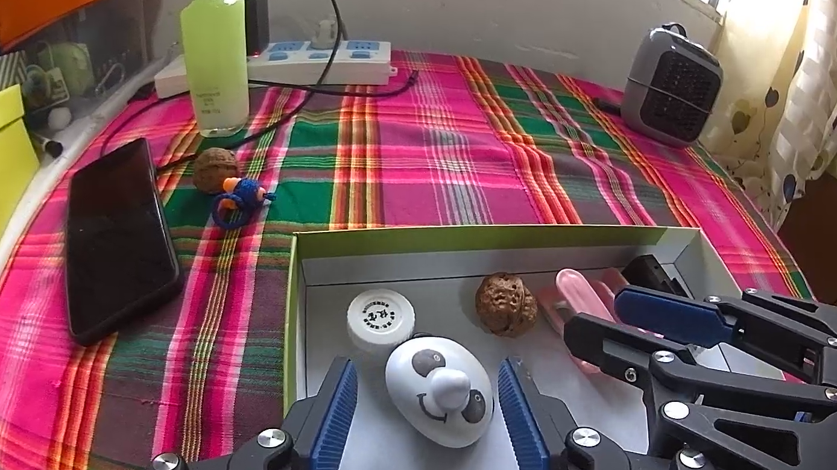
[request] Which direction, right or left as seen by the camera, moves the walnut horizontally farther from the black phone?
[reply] right
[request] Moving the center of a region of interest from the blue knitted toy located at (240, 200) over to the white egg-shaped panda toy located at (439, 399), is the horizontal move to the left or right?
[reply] right
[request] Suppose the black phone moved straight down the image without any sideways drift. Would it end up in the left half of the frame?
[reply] yes
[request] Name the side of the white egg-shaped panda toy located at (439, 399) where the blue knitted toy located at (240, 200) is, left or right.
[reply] left
